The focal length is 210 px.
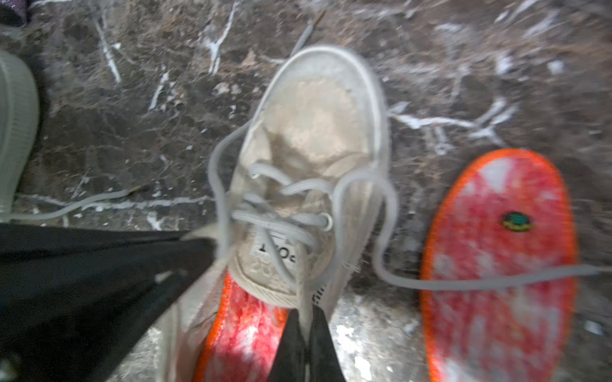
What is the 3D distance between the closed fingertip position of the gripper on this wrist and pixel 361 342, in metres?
0.085

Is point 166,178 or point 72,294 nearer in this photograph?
point 72,294

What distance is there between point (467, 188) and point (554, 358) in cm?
9.4

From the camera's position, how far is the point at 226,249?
0.352 ft

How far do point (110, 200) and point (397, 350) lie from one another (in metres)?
0.281

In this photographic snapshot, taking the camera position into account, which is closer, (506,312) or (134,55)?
(506,312)

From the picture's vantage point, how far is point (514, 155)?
0.461 feet

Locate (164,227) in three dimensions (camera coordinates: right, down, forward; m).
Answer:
(-0.126, 0.026, 0.196)

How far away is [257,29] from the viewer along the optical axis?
0.200 meters

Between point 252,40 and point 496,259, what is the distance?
248mm

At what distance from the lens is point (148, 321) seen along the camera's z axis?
3.59 inches

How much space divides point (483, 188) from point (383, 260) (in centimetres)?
7.9

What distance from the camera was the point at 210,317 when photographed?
12.6 cm

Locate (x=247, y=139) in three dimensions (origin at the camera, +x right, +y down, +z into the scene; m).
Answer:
(-0.035, -0.034, 0.136)

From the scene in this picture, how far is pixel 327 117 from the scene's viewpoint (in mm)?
131

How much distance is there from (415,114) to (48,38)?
420 millimetres

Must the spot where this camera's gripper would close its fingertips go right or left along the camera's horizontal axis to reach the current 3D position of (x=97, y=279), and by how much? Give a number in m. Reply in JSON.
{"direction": "left", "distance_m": 0.068}

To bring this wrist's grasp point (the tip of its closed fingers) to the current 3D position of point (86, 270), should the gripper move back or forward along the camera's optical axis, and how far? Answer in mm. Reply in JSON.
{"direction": "back", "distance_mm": 26}

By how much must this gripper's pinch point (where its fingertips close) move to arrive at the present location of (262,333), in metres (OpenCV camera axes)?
(-0.026, 0.029, 0.038)

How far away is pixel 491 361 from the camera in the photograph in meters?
0.117

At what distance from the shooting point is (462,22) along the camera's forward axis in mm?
164

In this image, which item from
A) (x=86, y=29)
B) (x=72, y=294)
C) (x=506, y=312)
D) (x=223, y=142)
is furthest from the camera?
(x=86, y=29)

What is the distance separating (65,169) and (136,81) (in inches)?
4.61

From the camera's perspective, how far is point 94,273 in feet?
0.228

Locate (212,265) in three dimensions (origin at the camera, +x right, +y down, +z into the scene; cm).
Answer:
(-4.5, 3.3, 10.8)

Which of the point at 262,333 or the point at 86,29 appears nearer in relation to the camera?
the point at 262,333

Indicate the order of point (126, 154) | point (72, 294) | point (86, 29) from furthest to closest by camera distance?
point (86, 29), point (126, 154), point (72, 294)
